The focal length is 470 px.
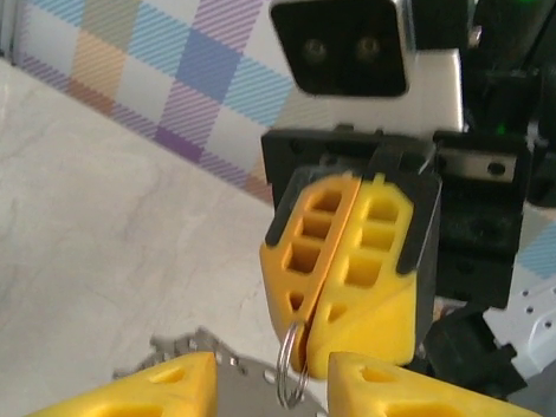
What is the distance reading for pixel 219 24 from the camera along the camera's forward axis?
2.231 feet

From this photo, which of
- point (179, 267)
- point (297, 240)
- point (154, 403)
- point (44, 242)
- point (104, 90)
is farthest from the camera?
point (104, 90)

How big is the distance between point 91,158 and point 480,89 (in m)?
0.527

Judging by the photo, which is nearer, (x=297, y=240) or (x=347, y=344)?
(x=347, y=344)

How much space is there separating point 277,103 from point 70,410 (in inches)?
26.61

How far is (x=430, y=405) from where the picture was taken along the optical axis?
72 millimetres

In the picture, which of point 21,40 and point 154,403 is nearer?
point 154,403

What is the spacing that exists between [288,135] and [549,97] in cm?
13.6

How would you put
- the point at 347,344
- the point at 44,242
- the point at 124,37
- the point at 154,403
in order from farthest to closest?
the point at 124,37 > the point at 44,242 > the point at 347,344 > the point at 154,403

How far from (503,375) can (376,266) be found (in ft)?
1.106

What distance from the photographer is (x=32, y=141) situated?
1.947ft

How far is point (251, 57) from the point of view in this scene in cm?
69.2

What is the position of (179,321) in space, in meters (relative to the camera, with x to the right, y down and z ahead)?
(-0.102, 0.117, 0.478)

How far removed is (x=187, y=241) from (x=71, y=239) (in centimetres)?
13.5

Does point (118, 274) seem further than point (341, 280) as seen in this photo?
Yes

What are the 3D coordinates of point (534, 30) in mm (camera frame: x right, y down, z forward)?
(115, -80, 209)

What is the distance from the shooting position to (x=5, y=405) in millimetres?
350

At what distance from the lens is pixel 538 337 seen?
15.74 inches

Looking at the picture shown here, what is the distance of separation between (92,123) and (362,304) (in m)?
0.641

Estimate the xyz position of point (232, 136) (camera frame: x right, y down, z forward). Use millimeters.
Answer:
(-75, -118, 760)

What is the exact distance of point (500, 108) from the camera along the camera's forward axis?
0.774ft

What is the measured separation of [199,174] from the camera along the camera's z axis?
2.287ft

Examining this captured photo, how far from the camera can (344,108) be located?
0.185m
